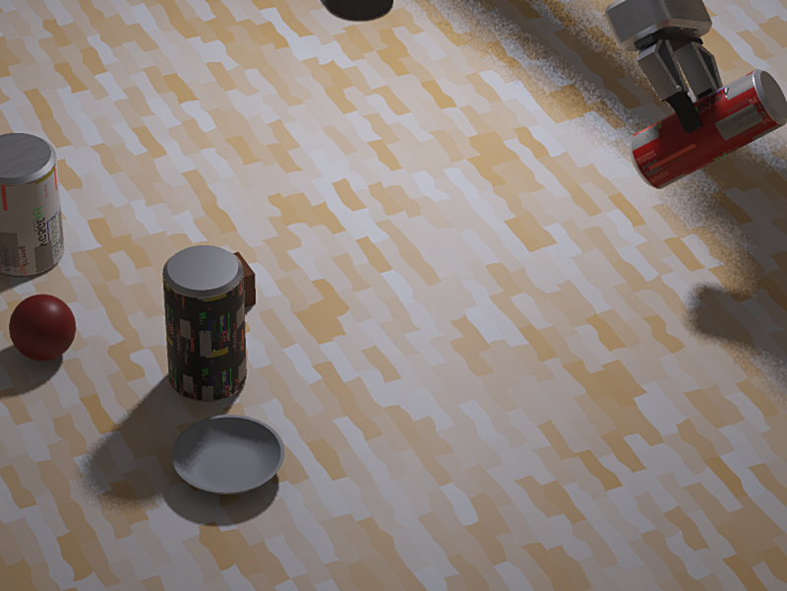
Find the depth of the ball located at column 42, row 327.
Answer:
2.05 metres
Taking 1.4 metres as the threshold, is the can located at column 718, row 134 beyond it from the camera?
Answer:
yes
What is the depth value of the bowl located at column 227, row 454?
Answer:
2.00 metres
Tell me the distance from the viewpoint to the spot at column 229, row 436.
Answer:
2.01 metres
